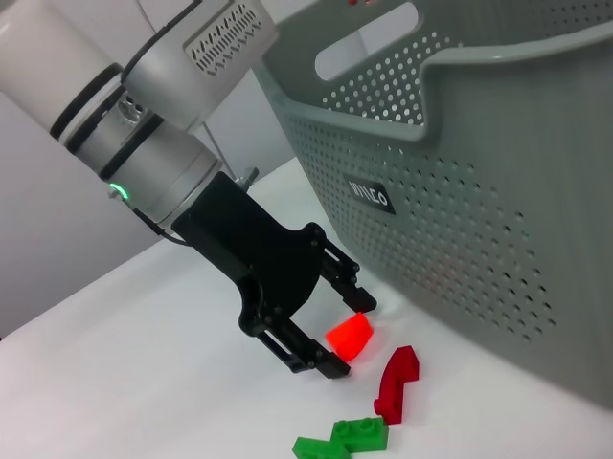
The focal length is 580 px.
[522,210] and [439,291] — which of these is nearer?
[522,210]

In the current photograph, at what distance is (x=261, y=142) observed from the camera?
32.95 inches

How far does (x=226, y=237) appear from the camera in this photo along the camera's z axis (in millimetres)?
338

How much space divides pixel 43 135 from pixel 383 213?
55.2 centimetres

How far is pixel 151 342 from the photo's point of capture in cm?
53.8

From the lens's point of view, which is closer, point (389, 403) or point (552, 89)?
point (552, 89)

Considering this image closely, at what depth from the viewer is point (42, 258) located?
0.80 metres

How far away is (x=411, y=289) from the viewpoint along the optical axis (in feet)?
1.31

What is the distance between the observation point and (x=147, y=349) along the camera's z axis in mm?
531

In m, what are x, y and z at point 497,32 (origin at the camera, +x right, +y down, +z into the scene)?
(0.172, -0.186, 0.543)

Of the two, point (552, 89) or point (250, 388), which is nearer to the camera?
point (552, 89)

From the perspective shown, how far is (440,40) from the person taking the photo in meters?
0.54

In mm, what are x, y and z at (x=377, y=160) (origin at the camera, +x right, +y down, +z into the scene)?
(36, -40, 323)

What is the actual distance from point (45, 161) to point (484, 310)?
63.0 cm

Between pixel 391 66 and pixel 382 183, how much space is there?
237 millimetres

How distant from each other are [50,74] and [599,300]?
0.913ft

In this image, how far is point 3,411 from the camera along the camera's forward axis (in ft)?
1.81

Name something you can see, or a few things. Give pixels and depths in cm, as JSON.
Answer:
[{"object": "red block", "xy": [395, 383], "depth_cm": 35.2}, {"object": "green block", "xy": [344, 439], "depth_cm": 33.7}, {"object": "small orange-red block", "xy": [350, 337], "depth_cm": 40.3}]
